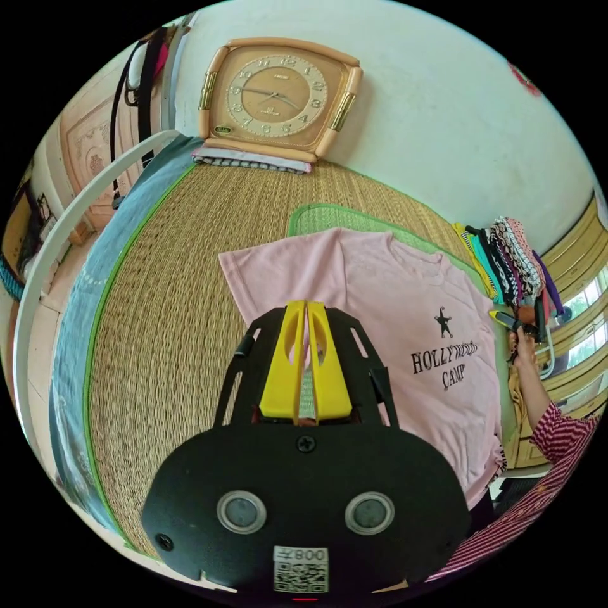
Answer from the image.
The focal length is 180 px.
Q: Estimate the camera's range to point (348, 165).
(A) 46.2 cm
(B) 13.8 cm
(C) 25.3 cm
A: (A)
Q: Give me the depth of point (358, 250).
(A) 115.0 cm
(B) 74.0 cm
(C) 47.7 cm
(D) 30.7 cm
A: (D)
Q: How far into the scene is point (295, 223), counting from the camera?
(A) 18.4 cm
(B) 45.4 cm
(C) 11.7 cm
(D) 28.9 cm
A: (D)
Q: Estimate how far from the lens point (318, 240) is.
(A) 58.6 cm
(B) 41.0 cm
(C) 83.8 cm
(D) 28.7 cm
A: (D)
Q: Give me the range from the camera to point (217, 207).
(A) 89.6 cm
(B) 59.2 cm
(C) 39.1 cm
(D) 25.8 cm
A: (D)
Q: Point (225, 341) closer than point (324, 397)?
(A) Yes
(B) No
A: (B)
